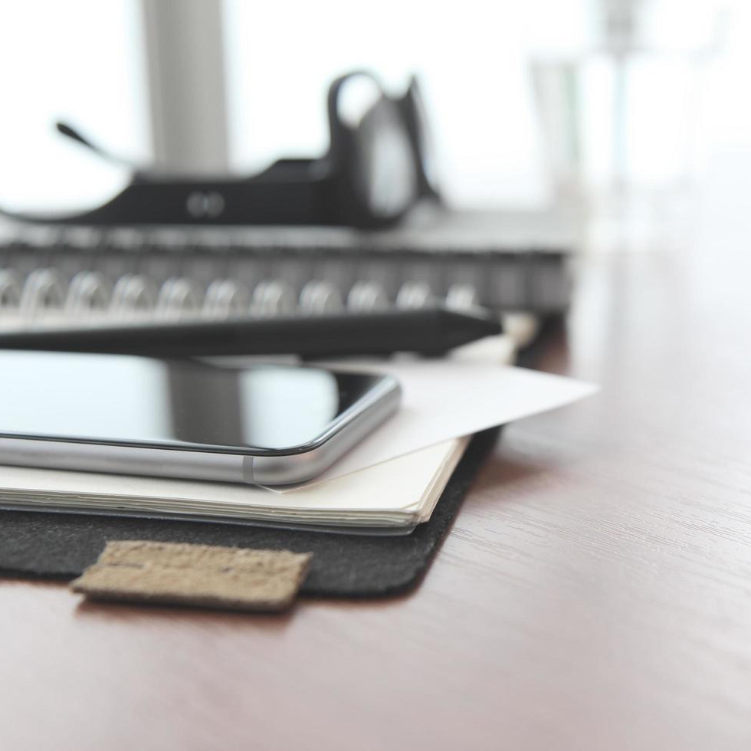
Question: What is the true 3D distance from the surface at (18, 552) to the tan fabric label tag located at (193, 575), in millimetres? Return JSON.
Answer: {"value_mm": 39}

Question: Distance of the surface at (286, 467) from the lens, in millimetres? Return JSON.
Answer: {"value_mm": 311}

Question: What's the z-distance of the white paper sheet located at (452, 405) from the camera, in millimetres? Return JSON.
Answer: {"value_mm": 377}

Question: So how much further back is the black stylus pen located at (263, 335) than the surface at (255, 598), then, in millimetres? Return JSON.
Answer: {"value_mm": 132}

Question: i need the depth for the tan fabric label tag
Give it in millimetres. Return JSON.
Answer: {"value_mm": 287}

Question: Estimate how far from the lens the surface at (437, 588) is. Give it in millimetres. Return JSON.
Answer: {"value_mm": 291}

Question: For this image, is the surface at (18, 552) less than 600 millimetres away from the camera? Return JSON.
Answer: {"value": true}

